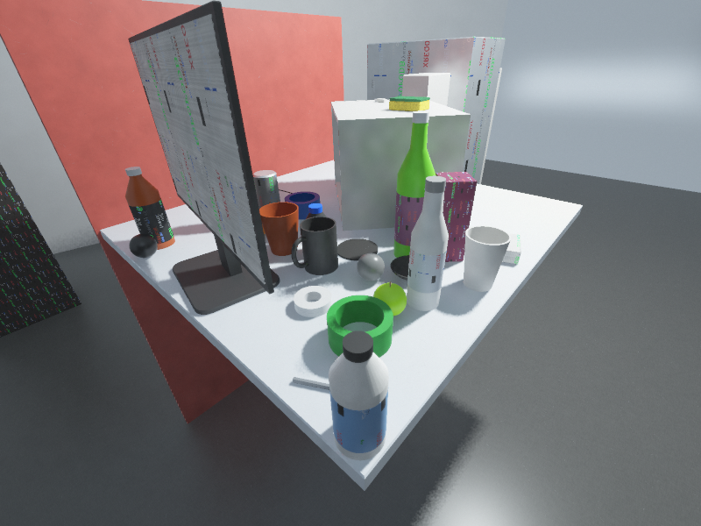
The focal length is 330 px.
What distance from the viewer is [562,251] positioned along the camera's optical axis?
8.257 ft

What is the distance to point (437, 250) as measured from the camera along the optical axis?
52.7cm

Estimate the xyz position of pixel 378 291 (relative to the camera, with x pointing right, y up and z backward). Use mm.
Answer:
(49, -49, -564)

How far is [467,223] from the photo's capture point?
2.238 feet

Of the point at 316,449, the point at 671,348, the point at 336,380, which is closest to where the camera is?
the point at 336,380

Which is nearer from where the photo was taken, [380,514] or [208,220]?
[208,220]

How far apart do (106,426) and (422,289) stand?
1555mm

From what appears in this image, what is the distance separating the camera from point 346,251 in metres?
0.776

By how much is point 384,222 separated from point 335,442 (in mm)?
591

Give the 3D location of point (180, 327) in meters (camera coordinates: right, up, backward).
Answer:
(-0.624, -0.237, -1.215)

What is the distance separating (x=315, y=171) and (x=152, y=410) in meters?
1.258

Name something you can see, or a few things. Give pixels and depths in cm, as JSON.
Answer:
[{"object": "bottle", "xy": [358, 398], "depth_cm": 31.8}, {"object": "ball", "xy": [143, 245], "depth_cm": 75.1}, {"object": "coaster", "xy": [356, 248], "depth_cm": 78.6}]

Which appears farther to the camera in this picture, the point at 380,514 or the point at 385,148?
the point at 380,514

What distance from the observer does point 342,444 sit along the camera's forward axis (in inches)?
14.59

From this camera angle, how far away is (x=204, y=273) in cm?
70.1

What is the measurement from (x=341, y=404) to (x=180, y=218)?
858 mm

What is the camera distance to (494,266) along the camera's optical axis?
598 millimetres

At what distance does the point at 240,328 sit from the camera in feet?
1.859
